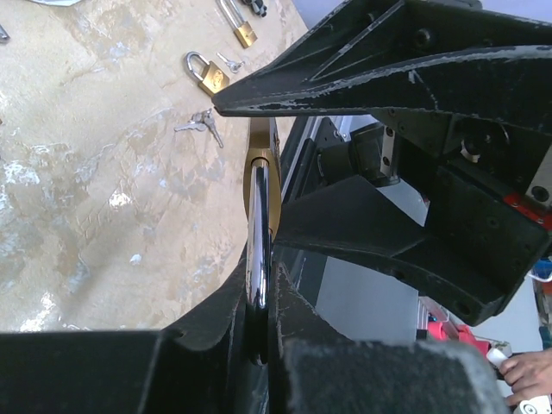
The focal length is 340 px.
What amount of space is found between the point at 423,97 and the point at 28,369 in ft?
0.361

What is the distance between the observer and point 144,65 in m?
0.328

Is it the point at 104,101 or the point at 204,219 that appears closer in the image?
the point at 104,101

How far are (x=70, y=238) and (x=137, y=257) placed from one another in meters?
0.056

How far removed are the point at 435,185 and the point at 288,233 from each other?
0.075m

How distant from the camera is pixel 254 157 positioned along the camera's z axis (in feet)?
0.433

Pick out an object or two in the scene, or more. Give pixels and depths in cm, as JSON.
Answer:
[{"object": "small padlock", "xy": [207, 73], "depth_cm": 37.9}, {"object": "shackle", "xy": [257, 233], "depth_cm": 11.1}]

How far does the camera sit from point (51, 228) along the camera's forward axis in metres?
0.244

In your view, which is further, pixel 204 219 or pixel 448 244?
pixel 204 219

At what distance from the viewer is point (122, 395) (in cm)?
3.0

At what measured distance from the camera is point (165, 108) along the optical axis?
13.37 inches

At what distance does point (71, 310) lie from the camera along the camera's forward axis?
24.5 cm

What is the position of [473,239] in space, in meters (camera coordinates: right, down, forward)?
(0.084, 0.013, 0.146)

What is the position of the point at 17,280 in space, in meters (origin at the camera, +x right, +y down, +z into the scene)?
(-0.178, 0.048, 0.224)

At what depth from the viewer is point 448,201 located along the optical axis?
0.151 metres

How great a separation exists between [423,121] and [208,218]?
0.262 m

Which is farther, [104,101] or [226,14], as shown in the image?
[226,14]

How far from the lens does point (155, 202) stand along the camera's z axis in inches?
12.36
